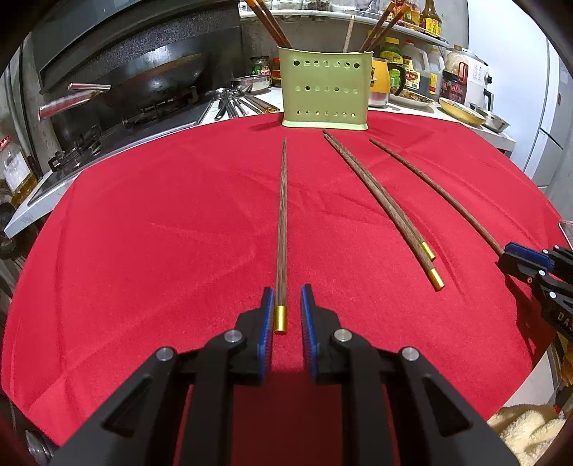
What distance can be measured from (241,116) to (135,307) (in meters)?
0.399

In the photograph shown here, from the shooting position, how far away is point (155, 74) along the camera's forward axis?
0.321 metres

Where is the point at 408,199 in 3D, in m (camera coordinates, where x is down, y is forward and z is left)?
(-0.041, 0.190, -0.120)

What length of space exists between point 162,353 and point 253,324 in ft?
0.122

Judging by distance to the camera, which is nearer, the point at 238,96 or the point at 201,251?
the point at 201,251

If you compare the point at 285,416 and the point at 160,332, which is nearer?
the point at 285,416

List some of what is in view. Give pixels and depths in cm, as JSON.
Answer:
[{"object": "green holder", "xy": [325, 90], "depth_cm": 26.8}, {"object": "red cloth", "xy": [161, 233], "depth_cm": 17.8}]

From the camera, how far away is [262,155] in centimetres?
25.6

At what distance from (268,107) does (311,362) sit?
48.2 cm

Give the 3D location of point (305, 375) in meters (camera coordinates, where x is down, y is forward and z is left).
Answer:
(0.071, 0.102, -0.010)

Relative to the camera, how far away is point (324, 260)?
0.151m

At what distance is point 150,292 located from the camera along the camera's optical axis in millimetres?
139

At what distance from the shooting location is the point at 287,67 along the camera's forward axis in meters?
0.245

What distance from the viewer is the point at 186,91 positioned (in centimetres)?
46.9

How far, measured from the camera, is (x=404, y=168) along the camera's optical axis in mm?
229

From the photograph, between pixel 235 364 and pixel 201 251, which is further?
pixel 201 251

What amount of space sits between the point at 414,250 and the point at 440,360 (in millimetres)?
84

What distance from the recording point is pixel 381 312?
0.122m
